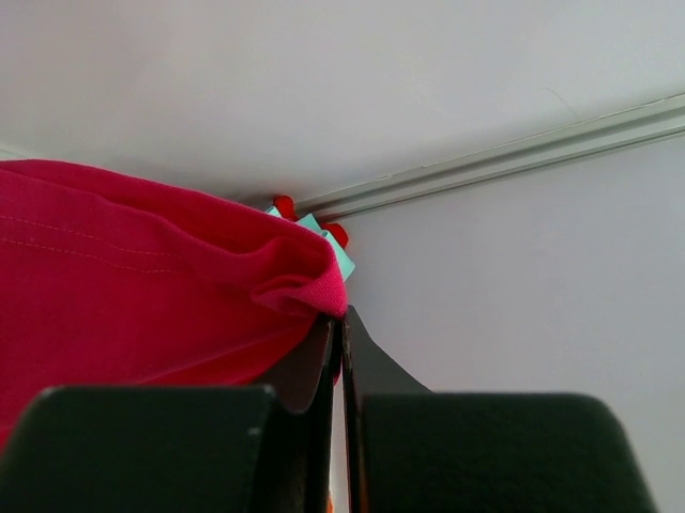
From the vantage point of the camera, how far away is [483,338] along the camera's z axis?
47.3 cm

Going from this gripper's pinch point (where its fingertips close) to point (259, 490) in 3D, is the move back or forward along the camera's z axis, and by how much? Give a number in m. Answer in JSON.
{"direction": "back", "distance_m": 0.116}

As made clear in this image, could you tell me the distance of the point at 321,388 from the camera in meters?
0.076

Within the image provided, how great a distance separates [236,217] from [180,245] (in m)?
0.025

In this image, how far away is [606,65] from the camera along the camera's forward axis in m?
0.324

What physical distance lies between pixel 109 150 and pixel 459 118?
12.64 inches

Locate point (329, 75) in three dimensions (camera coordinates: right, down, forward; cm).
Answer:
(-1.1, -13.1, 30.3)

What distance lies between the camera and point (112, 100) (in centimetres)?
30.6

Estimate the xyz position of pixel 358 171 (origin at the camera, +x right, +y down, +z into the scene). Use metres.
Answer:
(0.016, -0.098, 0.487)

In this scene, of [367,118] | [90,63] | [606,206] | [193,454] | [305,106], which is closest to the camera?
[193,454]

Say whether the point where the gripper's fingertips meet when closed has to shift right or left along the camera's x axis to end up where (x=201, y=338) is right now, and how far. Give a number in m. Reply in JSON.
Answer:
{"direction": "left", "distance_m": 0.053}

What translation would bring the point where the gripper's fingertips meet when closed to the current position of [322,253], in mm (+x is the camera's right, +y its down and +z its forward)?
(-5, -19, 5)

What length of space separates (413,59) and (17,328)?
10.94 inches

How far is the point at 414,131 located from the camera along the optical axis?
405mm

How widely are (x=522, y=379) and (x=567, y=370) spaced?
46 millimetres

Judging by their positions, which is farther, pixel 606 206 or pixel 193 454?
pixel 606 206

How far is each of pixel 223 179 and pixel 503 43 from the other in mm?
310

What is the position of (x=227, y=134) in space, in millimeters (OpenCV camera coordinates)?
(-104, -109, 372)

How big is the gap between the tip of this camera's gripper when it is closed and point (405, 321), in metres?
0.381

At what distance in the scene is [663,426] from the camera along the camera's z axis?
393 mm

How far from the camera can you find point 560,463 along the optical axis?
0.096ft

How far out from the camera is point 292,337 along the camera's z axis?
15.7cm

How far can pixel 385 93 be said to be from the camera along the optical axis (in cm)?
33.4

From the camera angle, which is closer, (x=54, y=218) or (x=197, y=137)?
(x=54, y=218)

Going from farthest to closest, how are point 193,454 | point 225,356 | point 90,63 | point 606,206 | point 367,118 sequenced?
1. point 606,206
2. point 367,118
3. point 90,63
4. point 225,356
5. point 193,454

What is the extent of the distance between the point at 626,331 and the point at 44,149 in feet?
1.869

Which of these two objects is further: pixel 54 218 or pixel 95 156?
pixel 95 156
